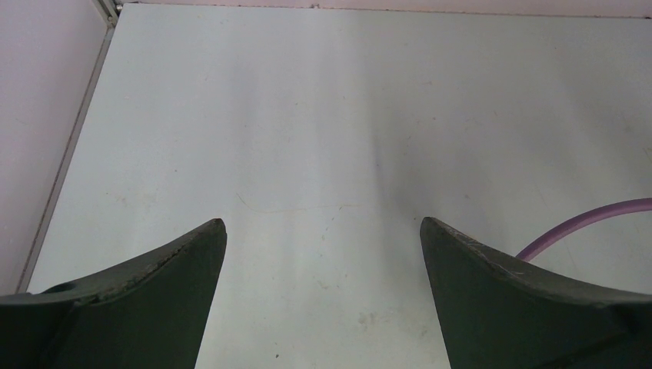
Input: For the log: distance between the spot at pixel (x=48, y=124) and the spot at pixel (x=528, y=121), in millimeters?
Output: 720 mm
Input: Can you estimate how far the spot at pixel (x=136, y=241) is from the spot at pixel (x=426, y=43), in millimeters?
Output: 553 mm
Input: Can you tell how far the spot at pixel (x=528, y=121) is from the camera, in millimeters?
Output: 525 mm
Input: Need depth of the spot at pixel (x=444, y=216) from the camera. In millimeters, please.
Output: 446 mm
